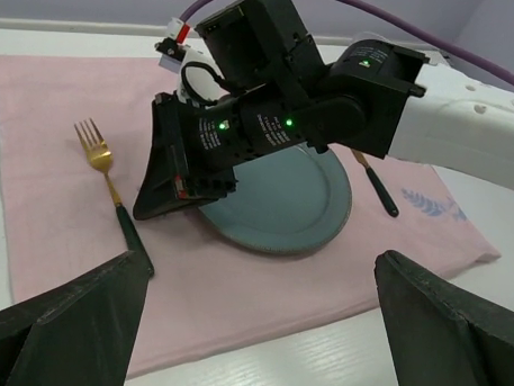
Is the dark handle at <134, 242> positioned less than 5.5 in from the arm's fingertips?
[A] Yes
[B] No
[B]
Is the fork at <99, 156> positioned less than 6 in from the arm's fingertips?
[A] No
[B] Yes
[A]
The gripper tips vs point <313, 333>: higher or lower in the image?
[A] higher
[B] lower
[A]
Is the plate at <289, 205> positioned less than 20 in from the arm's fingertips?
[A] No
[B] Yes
[B]
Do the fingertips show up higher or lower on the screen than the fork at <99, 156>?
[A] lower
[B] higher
[A]
